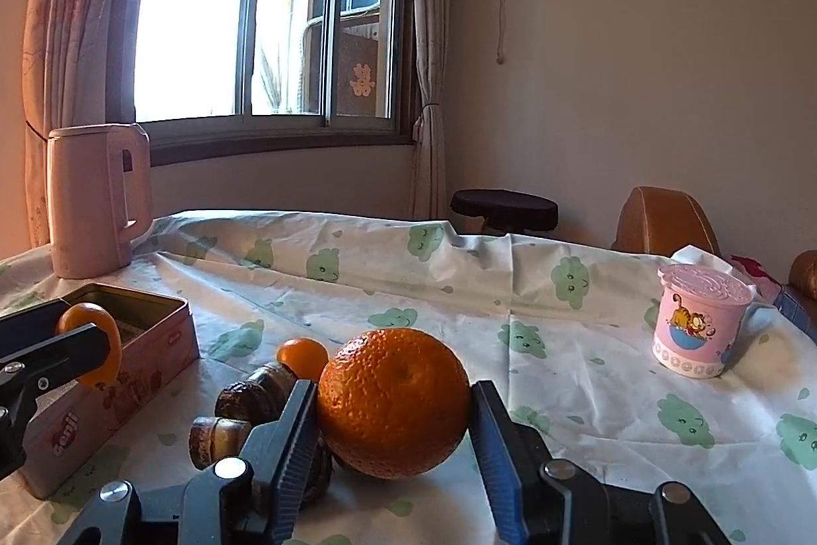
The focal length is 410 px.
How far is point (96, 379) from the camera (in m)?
0.137
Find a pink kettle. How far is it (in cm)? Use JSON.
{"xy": [98, 209], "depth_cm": 45.1}
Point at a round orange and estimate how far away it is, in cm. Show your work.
Position in the image: (392, 391)
Edges: (317, 403), (470, 403)
Span in the image = 470 − 317 = 153 px
Real span ≈ 4.2 cm
Distance = focal length × real span / span in the image = 410 × 4.2 / 153 = 11.3 cm
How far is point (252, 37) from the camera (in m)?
1.365
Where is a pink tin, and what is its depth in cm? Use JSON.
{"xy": [703, 302], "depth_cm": 27.1}
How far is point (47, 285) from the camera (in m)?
0.421
